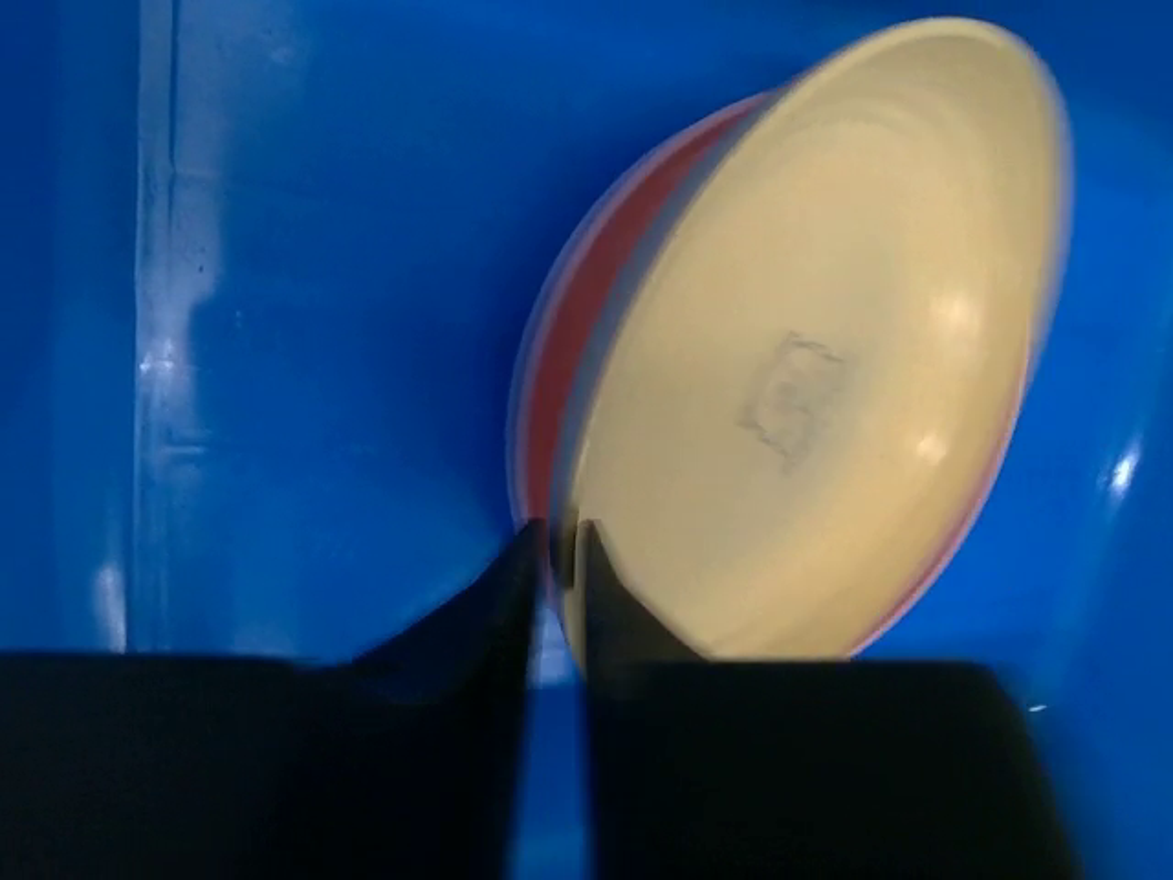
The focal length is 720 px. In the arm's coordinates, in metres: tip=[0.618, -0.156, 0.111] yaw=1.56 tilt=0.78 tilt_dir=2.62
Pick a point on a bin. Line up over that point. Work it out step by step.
Bin: pixel (286, 215)
Spot straight below the gripper: (455, 450)
Error right in the picture ≈ -0.043 m
Error up in the picture ≈ 0.066 m
Picture right, in the arm's axes = (cos(yaw), sin(yaw)) = (cos(1.56), sin(1.56)) = (0.011, 1.000)
Picture up, in the arm's axes = (-sin(yaw), cos(yaw)) = (-1.000, 0.011)
Move = error right · picture right + error up · picture up = -0.043 · (0.011, 1.000) + 0.066 · (-1.000, 0.011) = (-0.066, -0.042) m
New position = tip + move = (0.618, -0.156) + (-0.066, -0.042) = (0.552, -0.198) m
Distance to move = √((-0.066)² + (-0.042)²) = 0.078 m
Lined up already (within 0.02 m)? 0.078 ≥ 0.02, so no
